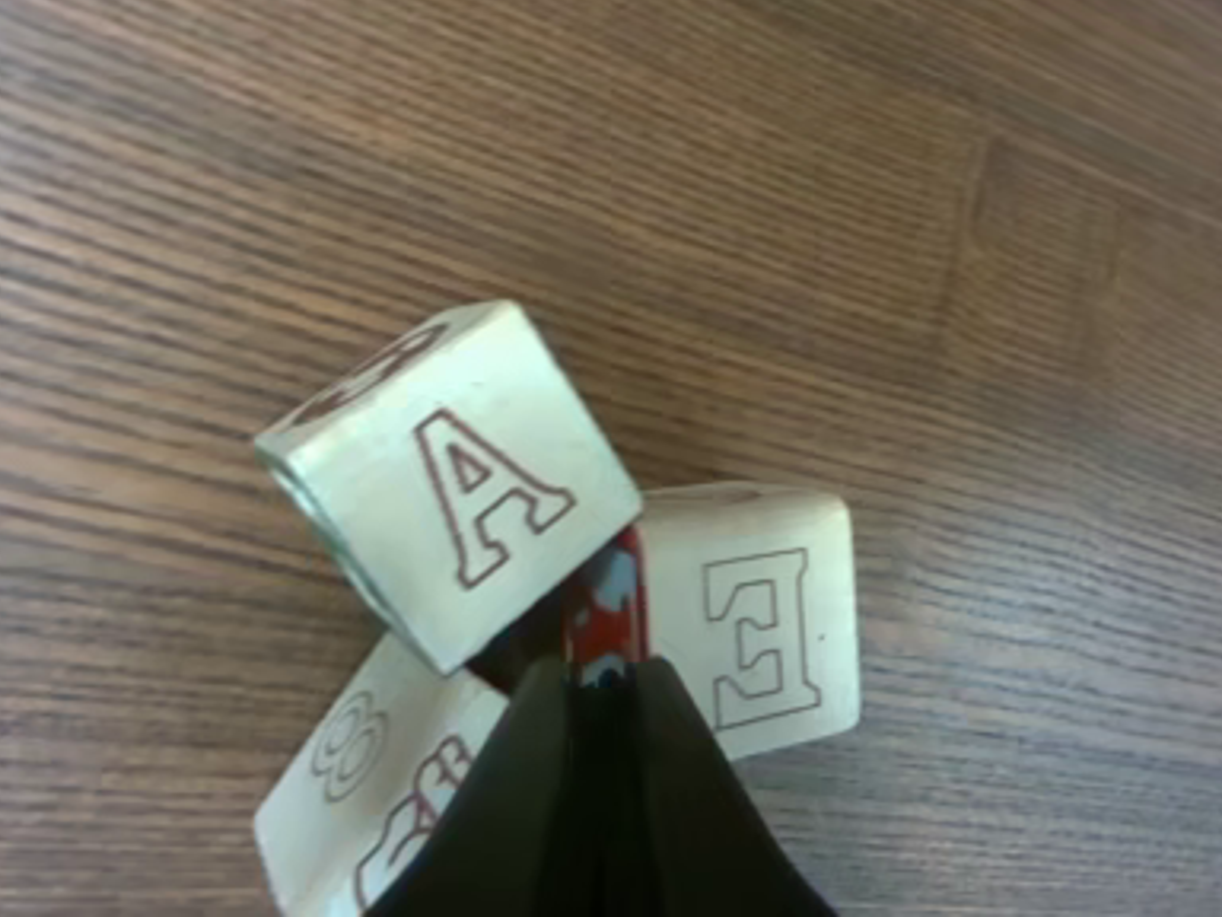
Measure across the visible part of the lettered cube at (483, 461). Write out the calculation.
True size ≈ 3.1 cm
Opposite edges: (340, 564), (576, 395)
Size in pixels = sqrt((576 - 340)^2 + (564 - 395)^2) = 290 px
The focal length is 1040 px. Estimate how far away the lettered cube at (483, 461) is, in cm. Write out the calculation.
Distance from the camera = focal length * true size / size in pixels = 1040 * 3.1 / 290 = 11.1 cm
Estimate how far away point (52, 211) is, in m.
0.122
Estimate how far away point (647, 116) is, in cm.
15.7
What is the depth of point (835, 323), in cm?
17.0
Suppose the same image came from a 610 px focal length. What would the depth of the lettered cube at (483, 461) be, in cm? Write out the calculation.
Distance from the camera = focal length * true size / size in pixels = 610 * 3.1 / 290 = 6.5 cm
